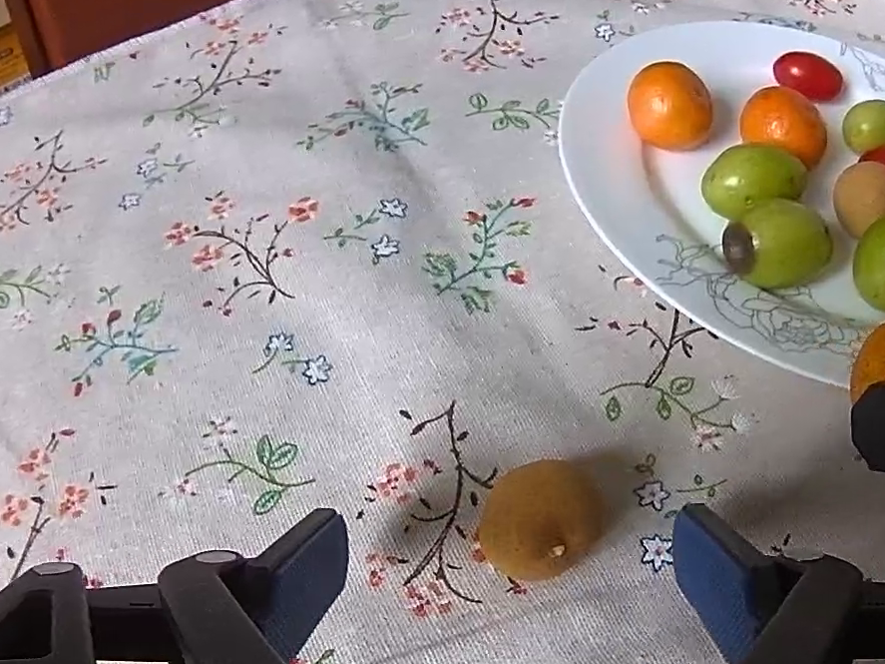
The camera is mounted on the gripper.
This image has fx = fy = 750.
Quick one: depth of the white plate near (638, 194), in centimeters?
24.1 centimeters
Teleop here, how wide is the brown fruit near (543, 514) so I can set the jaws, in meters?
0.028 meters
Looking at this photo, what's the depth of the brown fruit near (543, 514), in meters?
0.159 meters
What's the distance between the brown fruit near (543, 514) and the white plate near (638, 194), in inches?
4.9 inches
